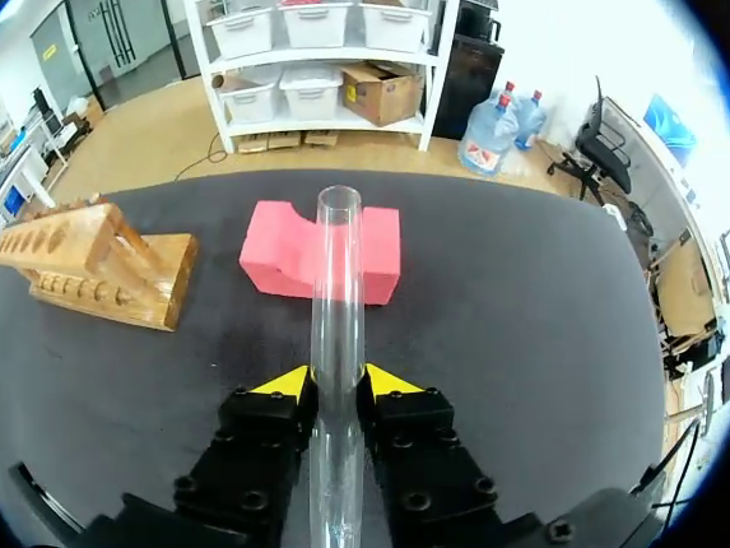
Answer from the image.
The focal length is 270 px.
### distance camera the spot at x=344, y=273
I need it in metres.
0.11

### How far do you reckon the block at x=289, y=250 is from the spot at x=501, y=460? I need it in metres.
0.18

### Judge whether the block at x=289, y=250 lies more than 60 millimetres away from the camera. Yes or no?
Yes

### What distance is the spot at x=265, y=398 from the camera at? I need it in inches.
3

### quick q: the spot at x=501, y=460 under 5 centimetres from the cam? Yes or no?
No

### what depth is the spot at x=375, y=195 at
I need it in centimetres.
20

